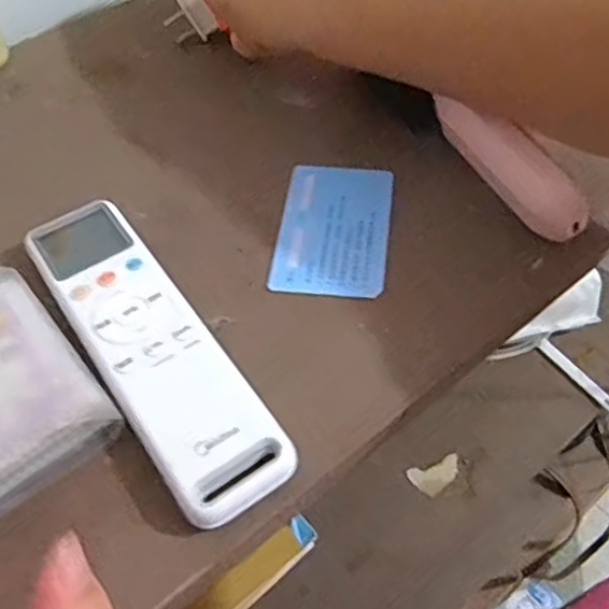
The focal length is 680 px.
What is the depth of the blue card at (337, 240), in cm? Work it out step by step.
Opposite edges: (328, 166), (328, 297)
True span ~ 6.6 cm
Apparent span = 297 - 166 = 131 px
Distance = focal length * true span / apparent span = 680 * 6.6 / 131 = 34.3 cm
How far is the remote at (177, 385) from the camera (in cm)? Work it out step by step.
Opposite edges: (75, 210), (254, 506)
True span ~ 14.8 cm
Apparent span = sqrt((254 - 75)**2 + (506 - 210)**2) = 346 px
Distance = focal length * true span / apparent span = 680 * 14.8 / 346 = 29.1 cm
